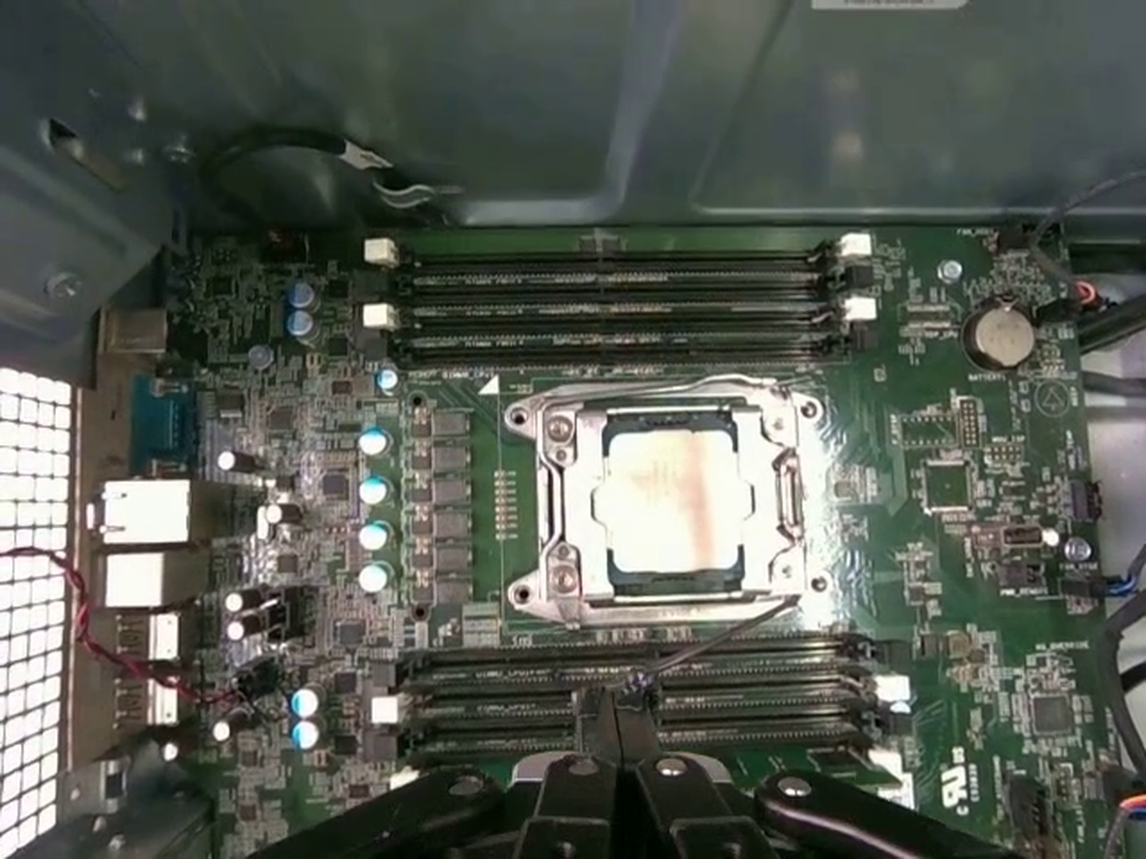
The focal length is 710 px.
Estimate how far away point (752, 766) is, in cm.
21.4
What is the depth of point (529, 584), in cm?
22.2
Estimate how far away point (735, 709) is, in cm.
21.8
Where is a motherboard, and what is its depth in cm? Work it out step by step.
Position in the image: (534, 457)
Edges: (230, 542), (1094, 542)
Apparent size = 1094 - 230 = 864 px
Real size ≈ 28.0 cm
Distance = focal length × real size / apparent size = 710 × 28.0 / 864 = 23.0 cm
